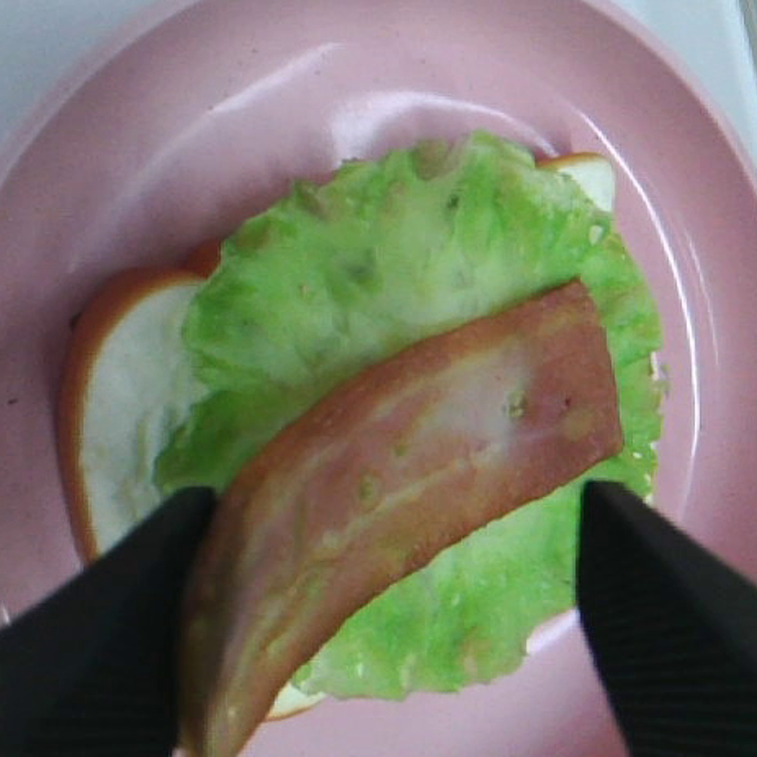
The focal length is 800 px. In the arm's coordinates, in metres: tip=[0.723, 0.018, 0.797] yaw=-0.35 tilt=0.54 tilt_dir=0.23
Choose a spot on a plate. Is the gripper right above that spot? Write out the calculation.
Plate: at (252, 82)
Where the gripper would land: (373, 526)
Offset right in the image ~ -0.005 m
Offset up in the image ~ 0.077 m
Image right, in the arm's axes = (cos(yaw), sin(yaw)) = (cos(-0.35), sin(-0.35)) = (0.939, -0.343)
Image up, in the arm's axes = (-sin(yaw), cos(yaw)) = (0.343, 0.939)
Move = offset right * image right + offset up * image up = -0.005 * (0.939, -0.343) + 0.077 * (0.343, 0.939) = (0.022, 0.074) m
Target = tip + move = (0.723, 0.018) + (0.022, 0.074) = (0.745, 0.092) m
Length of the move = sqrt(0.022**2 + 0.074**2) = 0.077 m
Lined up (within 0.02 m)? 0.077 >= 0.02, so no
